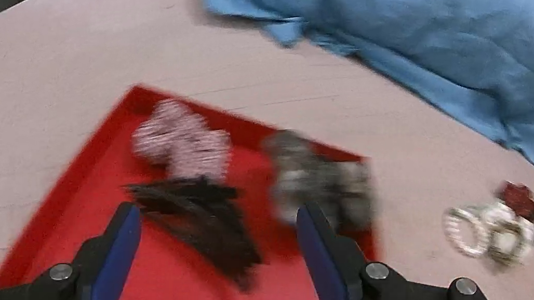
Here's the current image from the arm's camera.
If the grey scrunchie at (318, 185) were spun around to face directly away from the plaid scrunchie at (178, 141), which side of the picture would it be facing, left or right?
A. right
B. left
-> A
Should I tell a person facing the camera to turn to their left from the grey scrunchie at (318, 185) to find the plaid scrunchie at (178, 141)?
A. yes
B. no
-> B
